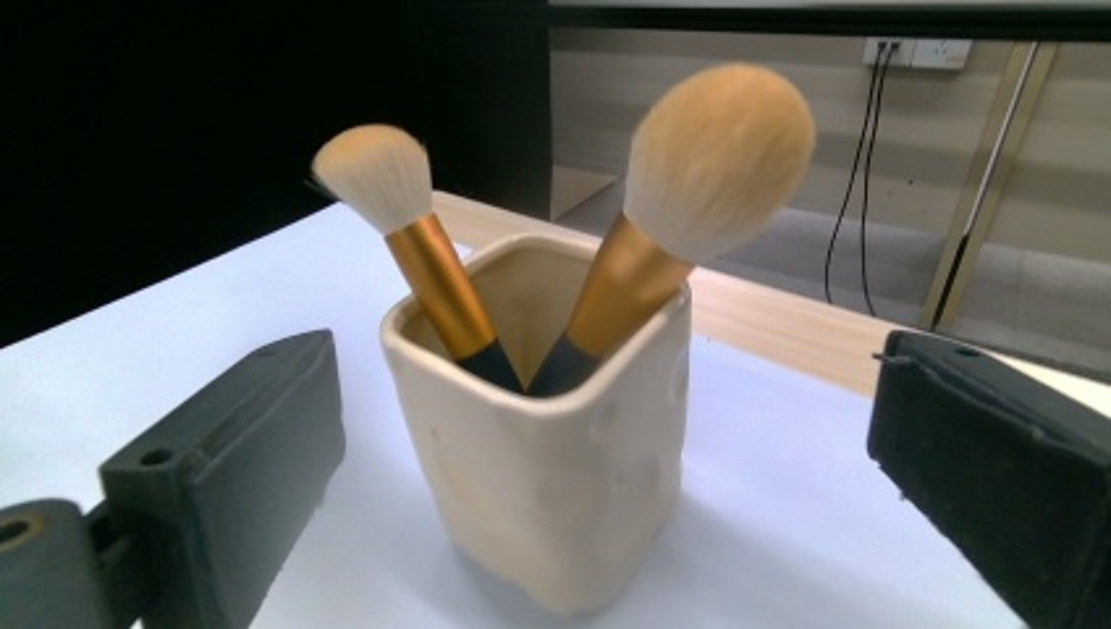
### Cropping in from just one edge, from which edge, bottom or top, would the cream square cup survive longer than the gold ferrule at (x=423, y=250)?
Top.

### If you crop this photo from the top edge downward, is the gold ferrule the last of the two to be cut away, compared with the cream square cup?
No.

